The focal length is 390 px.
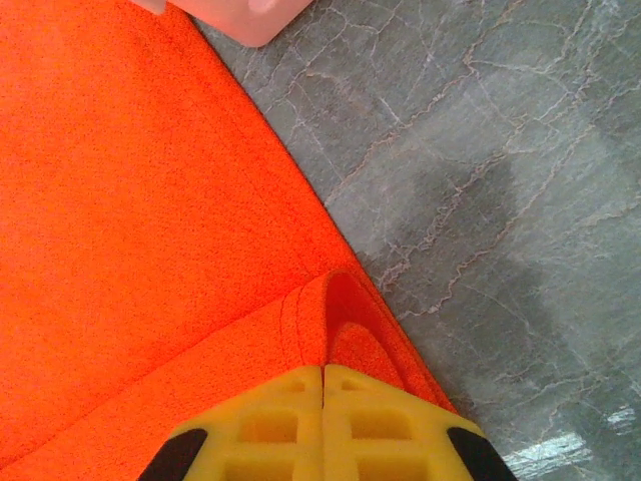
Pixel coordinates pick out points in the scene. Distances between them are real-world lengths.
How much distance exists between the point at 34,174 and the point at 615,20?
0.210 meters

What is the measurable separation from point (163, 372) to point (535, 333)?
12.6cm

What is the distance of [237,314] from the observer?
5.54 inches

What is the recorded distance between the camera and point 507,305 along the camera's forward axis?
4.59 inches

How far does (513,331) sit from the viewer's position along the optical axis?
0.117 meters

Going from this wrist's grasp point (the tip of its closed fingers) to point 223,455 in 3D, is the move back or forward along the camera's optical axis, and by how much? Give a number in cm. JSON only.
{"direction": "back", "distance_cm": 3.6}

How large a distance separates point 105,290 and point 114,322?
0.014 meters

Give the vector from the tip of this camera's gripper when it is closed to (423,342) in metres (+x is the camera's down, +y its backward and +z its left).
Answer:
(-0.001, -0.032, -0.031)

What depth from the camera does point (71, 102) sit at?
153 mm

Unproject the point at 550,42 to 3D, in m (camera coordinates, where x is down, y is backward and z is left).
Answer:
(-0.053, -0.106, -0.062)

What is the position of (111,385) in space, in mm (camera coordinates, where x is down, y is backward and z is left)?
(63, -164, 90)

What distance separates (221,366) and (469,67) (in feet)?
0.388

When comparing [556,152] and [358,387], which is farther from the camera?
[556,152]

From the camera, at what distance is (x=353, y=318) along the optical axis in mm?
122

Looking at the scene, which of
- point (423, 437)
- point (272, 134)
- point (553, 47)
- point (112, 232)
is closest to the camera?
point (423, 437)

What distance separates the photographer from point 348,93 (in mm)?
125

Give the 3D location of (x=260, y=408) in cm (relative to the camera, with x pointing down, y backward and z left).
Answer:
(3.1, -7.1, 1.2)

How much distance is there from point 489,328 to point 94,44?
0.172 metres

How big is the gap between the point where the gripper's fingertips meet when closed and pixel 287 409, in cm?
2.4

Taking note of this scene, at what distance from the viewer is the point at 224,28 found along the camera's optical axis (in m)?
0.115

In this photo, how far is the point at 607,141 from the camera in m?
0.104

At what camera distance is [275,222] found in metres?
0.134

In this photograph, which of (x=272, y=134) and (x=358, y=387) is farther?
(x=272, y=134)

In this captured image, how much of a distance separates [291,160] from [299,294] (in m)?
0.045

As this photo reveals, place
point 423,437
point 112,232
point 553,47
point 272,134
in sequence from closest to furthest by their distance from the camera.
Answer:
1. point 423,437
2. point 553,47
3. point 272,134
4. point 112,232

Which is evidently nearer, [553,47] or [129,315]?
[553,47]

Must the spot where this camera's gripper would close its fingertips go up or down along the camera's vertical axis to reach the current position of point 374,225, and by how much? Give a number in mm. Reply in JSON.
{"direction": "up", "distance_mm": 39}
